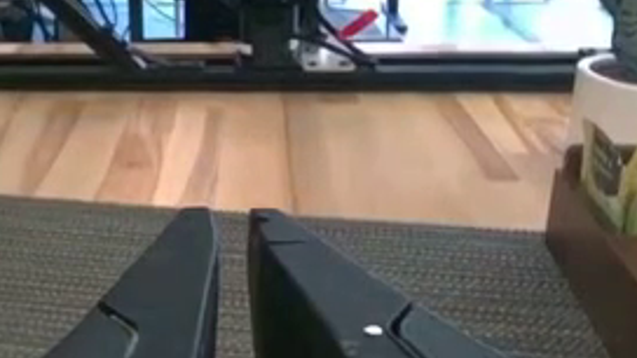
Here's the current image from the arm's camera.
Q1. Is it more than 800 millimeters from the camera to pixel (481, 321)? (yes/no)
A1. No.

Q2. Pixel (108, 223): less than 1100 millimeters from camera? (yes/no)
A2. Yes.

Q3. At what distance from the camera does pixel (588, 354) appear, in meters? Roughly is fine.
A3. The camera is 0.40 meters from pixel (588, 354).

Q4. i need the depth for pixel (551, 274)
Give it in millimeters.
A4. Roughly 471 millimeters from the viewpoint.

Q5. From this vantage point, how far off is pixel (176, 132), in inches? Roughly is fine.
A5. The camera is 26 inches from pixel (176, 132).

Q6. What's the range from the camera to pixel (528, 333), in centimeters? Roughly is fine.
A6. Depth: 42 centimeters.

